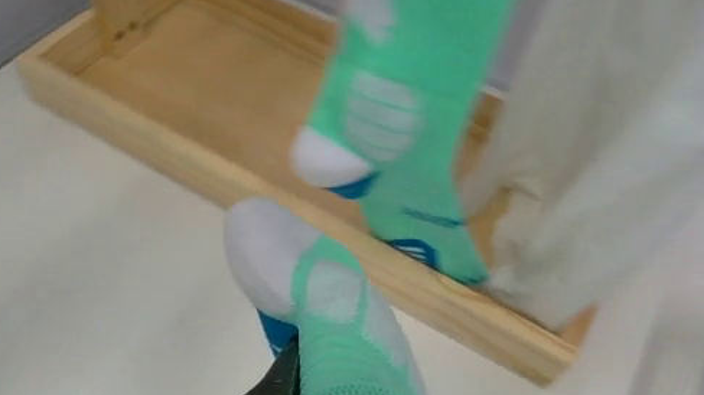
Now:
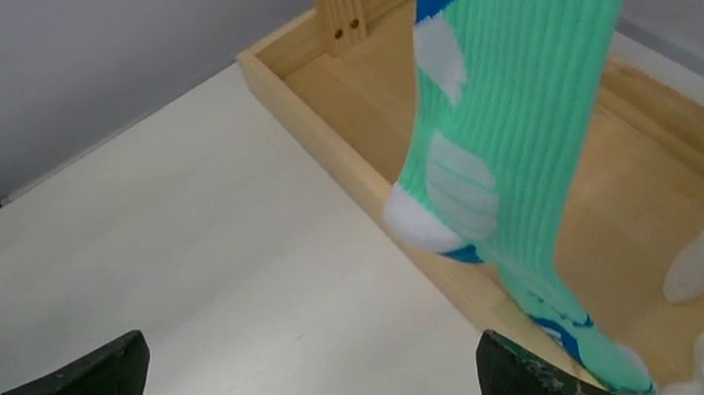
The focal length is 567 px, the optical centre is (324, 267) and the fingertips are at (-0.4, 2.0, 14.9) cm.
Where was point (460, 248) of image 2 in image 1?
[363, 177]
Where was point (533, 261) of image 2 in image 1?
[432, 172]
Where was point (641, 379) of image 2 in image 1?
[481, 269]
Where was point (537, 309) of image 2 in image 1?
[403, 228]
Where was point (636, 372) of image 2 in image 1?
[479, 263]
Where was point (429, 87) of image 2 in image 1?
[350, 33]
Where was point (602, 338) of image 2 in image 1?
[466, 236]
